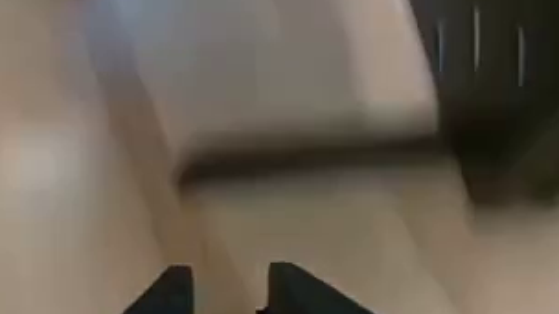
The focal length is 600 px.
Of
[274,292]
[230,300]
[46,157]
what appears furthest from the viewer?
[46,157]

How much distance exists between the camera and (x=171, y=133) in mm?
158

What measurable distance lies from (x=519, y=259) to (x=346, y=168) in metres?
0.04

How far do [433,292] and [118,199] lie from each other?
0.252ft

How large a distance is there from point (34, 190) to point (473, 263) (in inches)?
4.24

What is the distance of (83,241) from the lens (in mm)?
141

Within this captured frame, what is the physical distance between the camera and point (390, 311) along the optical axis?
133mm

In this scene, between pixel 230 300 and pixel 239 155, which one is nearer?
pixel 230 300

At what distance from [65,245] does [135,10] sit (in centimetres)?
7.9

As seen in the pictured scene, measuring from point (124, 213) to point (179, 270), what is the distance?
0.05 metres

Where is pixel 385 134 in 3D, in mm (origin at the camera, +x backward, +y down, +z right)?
(-157, -5, 26)

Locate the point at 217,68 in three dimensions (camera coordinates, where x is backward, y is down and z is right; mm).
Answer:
(-169, -25, -18)

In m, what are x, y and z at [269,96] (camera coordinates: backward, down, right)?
(-0.164, -0.016, -0.003)

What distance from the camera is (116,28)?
0.585ft

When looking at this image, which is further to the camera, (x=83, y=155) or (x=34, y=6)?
(x=34, y=6)

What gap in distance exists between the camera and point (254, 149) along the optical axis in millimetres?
155

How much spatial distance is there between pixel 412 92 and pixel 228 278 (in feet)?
0.23

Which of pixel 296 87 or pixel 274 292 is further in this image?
pixel 296 87

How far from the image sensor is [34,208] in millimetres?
146

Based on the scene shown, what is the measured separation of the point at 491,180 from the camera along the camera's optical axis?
0.15 m

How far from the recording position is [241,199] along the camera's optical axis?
0.483ft

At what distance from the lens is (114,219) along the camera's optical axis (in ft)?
0.47

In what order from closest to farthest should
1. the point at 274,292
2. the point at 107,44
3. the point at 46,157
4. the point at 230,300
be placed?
1. the point at 274,292
2. the point at 230,300
3. the point at 46,157
4. the point at 107,44
